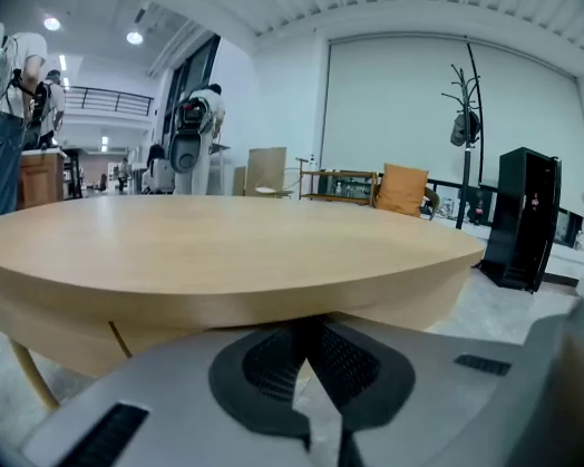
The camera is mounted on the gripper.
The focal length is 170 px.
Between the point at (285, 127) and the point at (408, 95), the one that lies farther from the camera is the point at (285, 127).
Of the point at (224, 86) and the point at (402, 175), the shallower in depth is the point at (402, 175).
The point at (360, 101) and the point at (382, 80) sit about 1.2 feet from each other.
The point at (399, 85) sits 3.9 feet from the camera.
